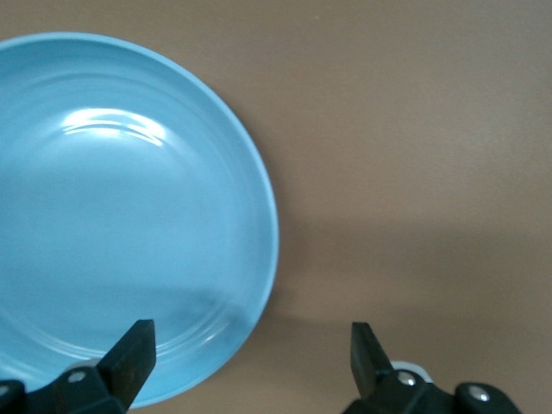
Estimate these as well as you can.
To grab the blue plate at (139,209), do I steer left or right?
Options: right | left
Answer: left
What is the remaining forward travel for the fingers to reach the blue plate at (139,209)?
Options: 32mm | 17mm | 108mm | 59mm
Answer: 32mm
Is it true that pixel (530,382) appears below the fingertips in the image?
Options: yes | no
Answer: yes
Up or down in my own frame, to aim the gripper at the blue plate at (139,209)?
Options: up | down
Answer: up
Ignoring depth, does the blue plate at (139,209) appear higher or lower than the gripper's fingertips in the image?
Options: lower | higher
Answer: higher
